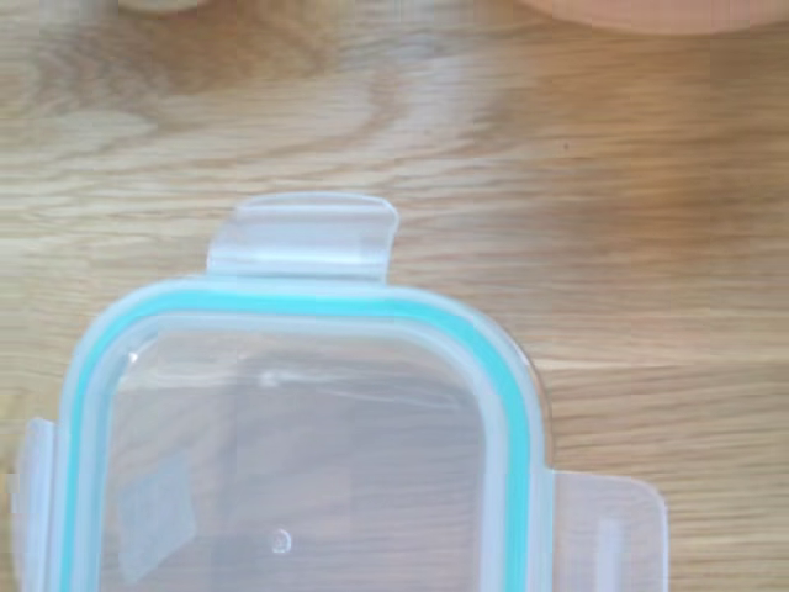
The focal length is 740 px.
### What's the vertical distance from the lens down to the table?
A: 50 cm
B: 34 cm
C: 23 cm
C: 23 cm

